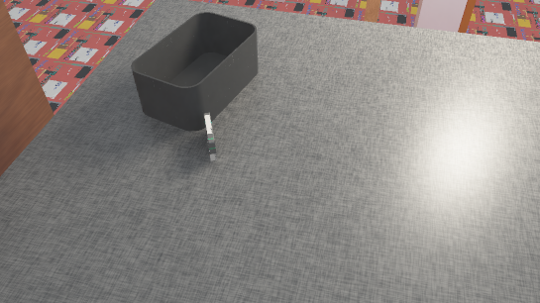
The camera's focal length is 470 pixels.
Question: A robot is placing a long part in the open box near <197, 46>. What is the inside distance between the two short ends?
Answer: 15.9 centimetres

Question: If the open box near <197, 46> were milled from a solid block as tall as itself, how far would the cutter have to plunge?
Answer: 6.3 centimetres

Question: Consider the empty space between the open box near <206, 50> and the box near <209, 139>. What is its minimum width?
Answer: 0.6 centimetres

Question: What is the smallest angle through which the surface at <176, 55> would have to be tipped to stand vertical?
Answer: 0°

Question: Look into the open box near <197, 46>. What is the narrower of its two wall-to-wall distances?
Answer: 9.3 centimetres

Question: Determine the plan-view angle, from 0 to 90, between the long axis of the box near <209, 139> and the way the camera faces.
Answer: 11°

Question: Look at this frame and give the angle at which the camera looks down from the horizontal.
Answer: 44°

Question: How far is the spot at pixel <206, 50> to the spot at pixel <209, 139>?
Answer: 22.1 centimetres

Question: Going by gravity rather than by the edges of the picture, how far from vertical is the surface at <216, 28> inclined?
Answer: 0°

